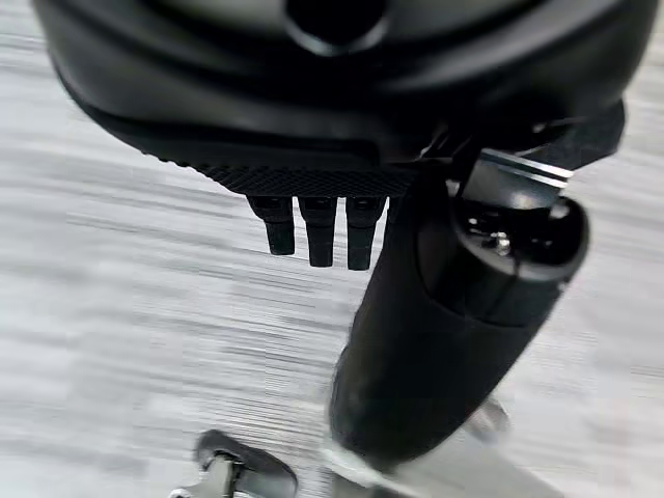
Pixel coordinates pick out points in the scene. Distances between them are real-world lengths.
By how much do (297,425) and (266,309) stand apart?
0.679 ft

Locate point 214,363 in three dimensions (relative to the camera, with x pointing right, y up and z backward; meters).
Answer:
(-0.232, -0.180, -0.552)

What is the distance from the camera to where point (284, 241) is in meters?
0.183

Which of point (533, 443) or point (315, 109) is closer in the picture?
point (315, 109)

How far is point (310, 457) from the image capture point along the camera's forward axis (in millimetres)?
539

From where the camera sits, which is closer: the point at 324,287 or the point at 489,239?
the point at 489,239

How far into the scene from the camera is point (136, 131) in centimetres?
5.3

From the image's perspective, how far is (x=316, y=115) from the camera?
4.9cm

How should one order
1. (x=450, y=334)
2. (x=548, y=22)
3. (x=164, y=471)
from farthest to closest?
1. (x=164, y=471)
2. (x=450, y=334)
3. (x=548, y=22)

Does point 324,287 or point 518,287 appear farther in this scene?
point 324,287

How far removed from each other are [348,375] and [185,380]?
22.41 inches

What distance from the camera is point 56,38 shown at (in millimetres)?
43

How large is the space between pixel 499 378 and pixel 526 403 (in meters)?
0.610

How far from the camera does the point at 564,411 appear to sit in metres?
0.567

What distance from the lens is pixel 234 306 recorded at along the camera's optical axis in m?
0.566

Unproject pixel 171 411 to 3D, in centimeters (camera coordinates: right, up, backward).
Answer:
(-29.9, -25.8, -53.9)

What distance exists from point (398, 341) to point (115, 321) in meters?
0.650

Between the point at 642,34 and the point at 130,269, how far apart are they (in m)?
0.684

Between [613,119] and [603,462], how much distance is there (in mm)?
760

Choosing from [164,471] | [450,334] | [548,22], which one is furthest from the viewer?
[164,471]

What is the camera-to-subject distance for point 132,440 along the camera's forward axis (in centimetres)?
52.9

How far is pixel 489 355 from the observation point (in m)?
0.064

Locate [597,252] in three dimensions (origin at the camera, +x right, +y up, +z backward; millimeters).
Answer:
(488, 15, -615)
